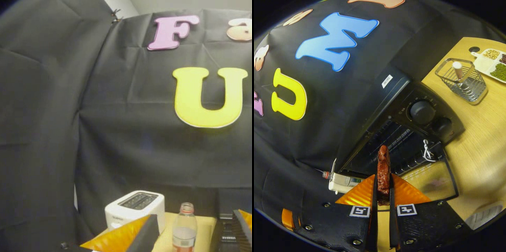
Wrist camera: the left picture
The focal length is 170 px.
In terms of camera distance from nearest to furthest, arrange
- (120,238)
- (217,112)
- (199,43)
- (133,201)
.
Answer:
(120,238)
(133,201)
(217,112)
(199,43)

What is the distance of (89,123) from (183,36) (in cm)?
77.4

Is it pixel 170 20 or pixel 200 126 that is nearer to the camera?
pixel 200 126

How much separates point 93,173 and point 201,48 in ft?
3.12

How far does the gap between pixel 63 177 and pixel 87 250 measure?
2.524 ft

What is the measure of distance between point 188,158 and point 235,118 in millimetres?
296

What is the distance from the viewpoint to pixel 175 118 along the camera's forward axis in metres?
0.72

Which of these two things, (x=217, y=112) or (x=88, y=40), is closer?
(x=217, y=112)

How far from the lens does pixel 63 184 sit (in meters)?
0.75

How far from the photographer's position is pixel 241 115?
23.41 inches

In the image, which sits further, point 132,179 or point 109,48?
point 109,48

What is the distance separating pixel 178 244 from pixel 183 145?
476 mm

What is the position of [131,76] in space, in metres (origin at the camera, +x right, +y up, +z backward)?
(0.015, 0.300, -0.873)

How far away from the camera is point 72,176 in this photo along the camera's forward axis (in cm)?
80.7

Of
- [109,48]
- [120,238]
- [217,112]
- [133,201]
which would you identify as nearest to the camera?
[120,238]

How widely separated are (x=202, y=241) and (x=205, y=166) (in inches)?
14.41

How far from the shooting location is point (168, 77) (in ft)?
2.56

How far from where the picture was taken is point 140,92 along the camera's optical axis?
32.58 inches

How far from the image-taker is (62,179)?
752 millimetres

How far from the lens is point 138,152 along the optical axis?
78.2 centimetres

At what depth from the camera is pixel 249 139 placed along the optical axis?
56.1cm

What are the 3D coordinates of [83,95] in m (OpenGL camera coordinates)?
(-0.265, 0.206, -0.974)

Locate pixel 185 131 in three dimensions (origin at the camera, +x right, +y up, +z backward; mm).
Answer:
(259, -28, -697)
